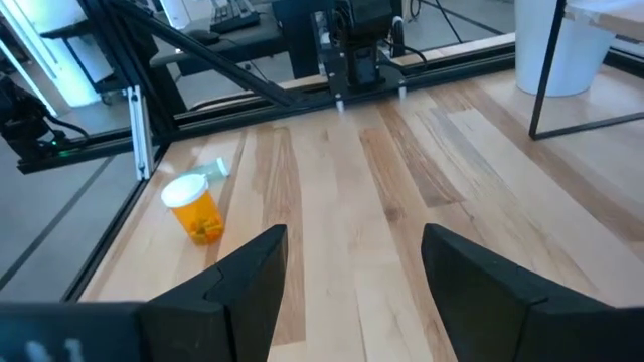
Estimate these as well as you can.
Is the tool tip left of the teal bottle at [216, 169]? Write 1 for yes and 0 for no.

0

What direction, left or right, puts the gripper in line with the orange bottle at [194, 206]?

Looks like left.

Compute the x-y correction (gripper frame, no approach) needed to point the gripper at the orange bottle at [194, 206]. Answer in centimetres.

Go 14.3 centimetres left and 8.1 centimetres down.

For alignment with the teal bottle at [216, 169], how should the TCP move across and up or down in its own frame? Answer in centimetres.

It's 16.2 centimetres left and 8.3 centimetres down.

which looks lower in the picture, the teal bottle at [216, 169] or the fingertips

In the picture, the fingertips appear lower than the teal bottle at [216, 169].

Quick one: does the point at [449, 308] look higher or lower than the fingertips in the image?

In the image, the point at [449, 308] appears lower than the fingertips.

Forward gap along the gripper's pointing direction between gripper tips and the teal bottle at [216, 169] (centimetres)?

32.7 centimetres.

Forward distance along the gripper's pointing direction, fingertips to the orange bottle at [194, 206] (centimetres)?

The orange bottle at [194, 206]: 20.0 centimetres.

